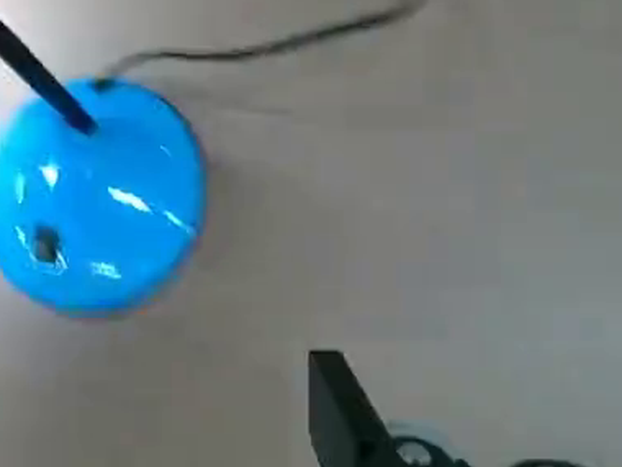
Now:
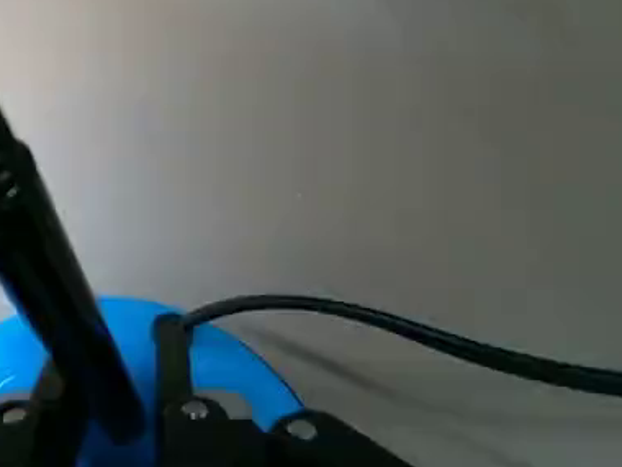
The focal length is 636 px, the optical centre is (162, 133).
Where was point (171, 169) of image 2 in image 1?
[89, 10]
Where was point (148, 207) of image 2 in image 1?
[80, 33]
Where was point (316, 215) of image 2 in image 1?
[167, 18]
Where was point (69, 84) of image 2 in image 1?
out of view
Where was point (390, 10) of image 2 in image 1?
out of view
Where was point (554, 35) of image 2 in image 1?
out of view
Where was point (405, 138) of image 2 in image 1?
out of view
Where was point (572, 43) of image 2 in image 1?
out of view
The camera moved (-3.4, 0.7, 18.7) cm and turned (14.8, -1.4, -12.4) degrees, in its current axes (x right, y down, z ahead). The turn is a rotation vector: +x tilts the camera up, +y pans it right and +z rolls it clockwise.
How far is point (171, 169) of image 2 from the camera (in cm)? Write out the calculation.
Match in image 1: (89, 10)
Lens distortion: small
With the camera's turn undone = (89, 10) rotated by (-14.8, 1.4, 12.4) degrees = (116, 164)
Shift in x = 116 - 171 = -55 px
Pixels from centre = 116 - 162 = -46 px
Depth = (focal length × move right - pixels from centre × move ahead) / shift = (636 × (-3.4) - (-46) × 18.7) / (-55) = (-2162.4 - (-860.2)) / (-55) = -1302.2 / (-55) = 23.7 cm
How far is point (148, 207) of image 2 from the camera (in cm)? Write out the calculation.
Match in image 1: (80, 33)
Lens distortion: small
With the camera's turn undone = (80, 33) rotated by (-14.8, 1.4, 12.4) degrees = (102, 184)
Shift in x = 102 - 148 = -46 px
Pixels from centre = 102 - 162 = -60 px
Depth = (focal length × move right - pixels from centre × move ahead) / shift = (636 × (-3.4) - (-60) × 18.7) / (-46) = (-2162.4 - (-1122)) / (-46) = -1040.4 / (-46) = 22.6 cm
